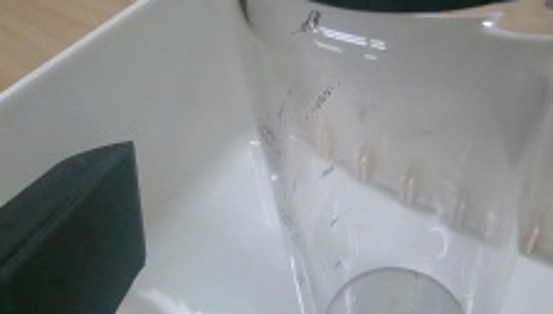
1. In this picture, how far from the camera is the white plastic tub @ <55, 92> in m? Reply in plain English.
The white plastic tub @ <55, 92> lies at roughly 0.174 metres from the camera.
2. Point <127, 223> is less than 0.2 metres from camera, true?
Yes.
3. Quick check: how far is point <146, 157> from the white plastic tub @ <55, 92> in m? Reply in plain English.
distance from point <146, 157> to the white plastic tub @ <55, 92> is roughly 0.050 metres
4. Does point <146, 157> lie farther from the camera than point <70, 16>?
No.
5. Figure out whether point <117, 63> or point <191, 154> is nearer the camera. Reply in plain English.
Between point <191, 154> and point <117, 63>, the one more in the foreground is point <117, 63>.
